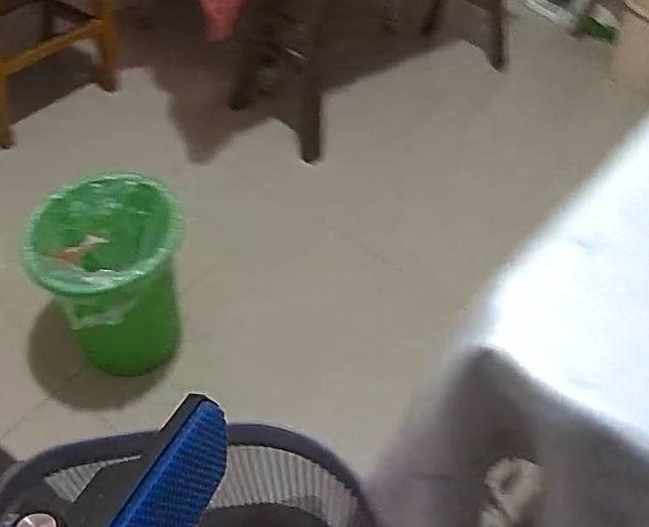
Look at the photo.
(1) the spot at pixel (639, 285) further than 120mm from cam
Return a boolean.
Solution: True
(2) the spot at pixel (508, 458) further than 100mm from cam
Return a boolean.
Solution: True
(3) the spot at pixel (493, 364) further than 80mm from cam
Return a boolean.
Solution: True
